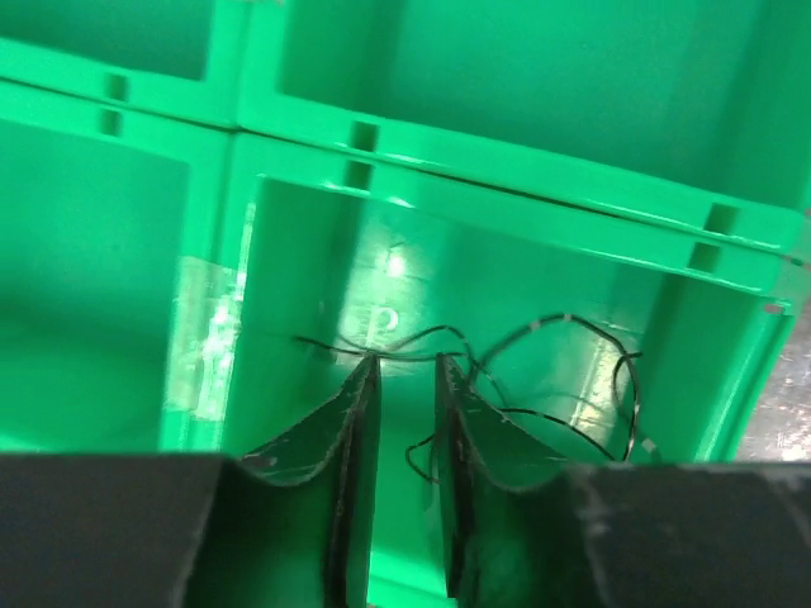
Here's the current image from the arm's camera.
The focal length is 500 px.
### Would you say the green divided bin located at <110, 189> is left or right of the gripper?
The answer is left.

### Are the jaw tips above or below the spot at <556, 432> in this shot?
The jaw tips appear above the spot at <556, 432> in the shot.

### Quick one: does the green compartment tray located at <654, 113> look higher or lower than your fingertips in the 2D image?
In the 2D image, the green compartment tray located at <654, 113> appears higher than the fingertips.

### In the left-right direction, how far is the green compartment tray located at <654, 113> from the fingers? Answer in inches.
Just about 3.7 inches right.

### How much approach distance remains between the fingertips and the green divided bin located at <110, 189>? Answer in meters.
Around 0.102 meters to go.

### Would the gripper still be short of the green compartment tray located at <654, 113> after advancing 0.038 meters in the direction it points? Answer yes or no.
Yes.

